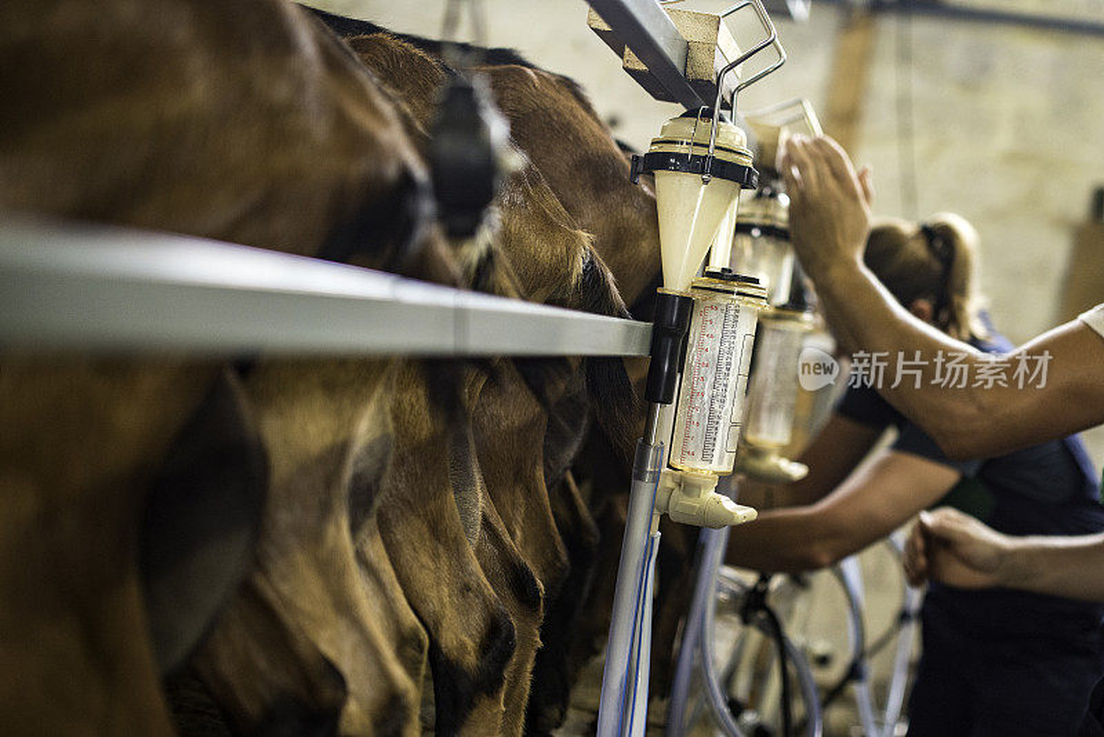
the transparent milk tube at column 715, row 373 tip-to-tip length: 0.7 feet
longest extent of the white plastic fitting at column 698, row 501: 0.4 feet
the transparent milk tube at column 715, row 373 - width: 0.2 feet
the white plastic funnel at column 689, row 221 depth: 4.4 feet
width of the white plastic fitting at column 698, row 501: 0.2 feet
